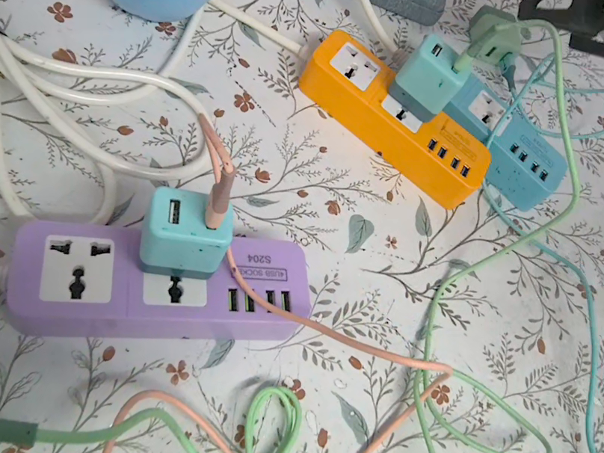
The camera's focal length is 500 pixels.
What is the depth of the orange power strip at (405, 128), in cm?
36.6
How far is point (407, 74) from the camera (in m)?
0.361
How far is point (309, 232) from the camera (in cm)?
34.1
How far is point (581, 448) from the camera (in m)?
0.341
